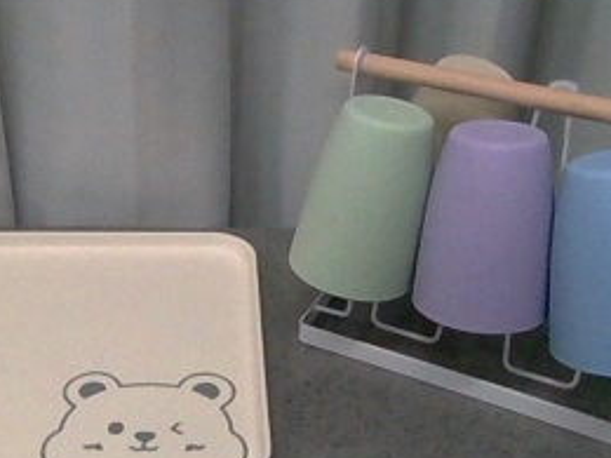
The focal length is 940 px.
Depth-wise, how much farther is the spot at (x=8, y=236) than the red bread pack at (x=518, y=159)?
This photo doesn't show any red bread pack.

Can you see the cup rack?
yes

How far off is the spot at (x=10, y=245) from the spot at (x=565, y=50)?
Looks like 45.6 cm.

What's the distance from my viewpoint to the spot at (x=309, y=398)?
It's about 57.9 cm away.

